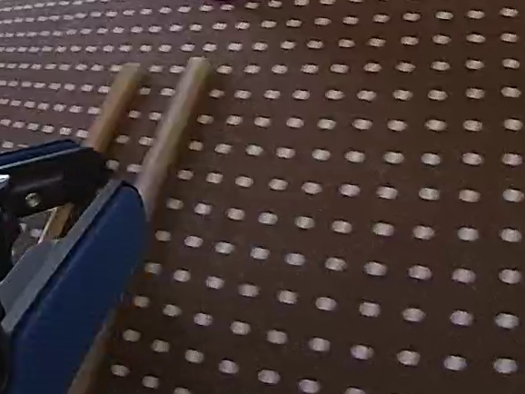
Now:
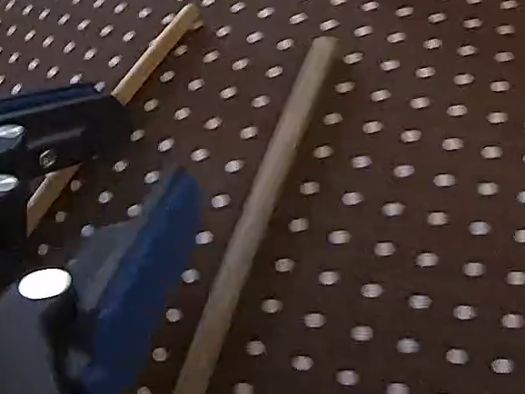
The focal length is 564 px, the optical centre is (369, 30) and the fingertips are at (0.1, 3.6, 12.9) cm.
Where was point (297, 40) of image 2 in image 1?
[185, 64]
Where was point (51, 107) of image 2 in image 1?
[35, 160]
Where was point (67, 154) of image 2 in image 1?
[50, 196]
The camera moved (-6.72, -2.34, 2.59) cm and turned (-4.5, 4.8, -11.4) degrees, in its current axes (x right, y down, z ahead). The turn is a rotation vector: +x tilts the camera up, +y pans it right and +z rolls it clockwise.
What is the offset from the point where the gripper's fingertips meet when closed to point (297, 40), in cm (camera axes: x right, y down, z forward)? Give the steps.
Match in image 1: (185, 64)
Lens distortion: small
Without the rotation = (185, 64) rotated by (4.5, -4.8, 11.4) degrees = (132, -23)
Disparity in x = 132 - 297 = -165 px
Pixels from centre = 132 - 369 = -237 px
Depth = (focal length × move right - pixels from centre × move ahead) / disparity = (564 × (-6.72) - (-237) × 2.59) / (-165) = (-3790.08 - (-613.83)) / (-165) = -3176.25 / (-165) = 19.2 cm
Right of the camera = (x - centre x) × depth / focal length = (297 - 369) × 19.2 / 564 = -2.5 cm
Down from the camera = (y - centre y) × depth / focal length = (40 - 30) × 19.2 / 564 = 0.3 cm
Offset = (right, down, depth) - fingertips = (-2.5, 0.3, 19.2) - (0.1, 3.6, 12.9) = (-2.6, -3.3, 6.3) cm
Would the fingertips close on that exact spot? no
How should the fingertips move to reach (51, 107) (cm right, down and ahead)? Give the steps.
Match in image 1: (35, 160)
Lens distortion: too large to triangulate
Estimated depth ≈ 13.8 cm
Right of the camera ≈ -8.9 cm
Down from the camera ≈ 2.2 cm
Offset = (right, down, depth) - fingertips = (-8.9, 2.2, 13.8) - (0.1, 3.6, 12.9) = (-9.0, -1.4, 0.9) cm
Would the fingertips close on that exact spot? no
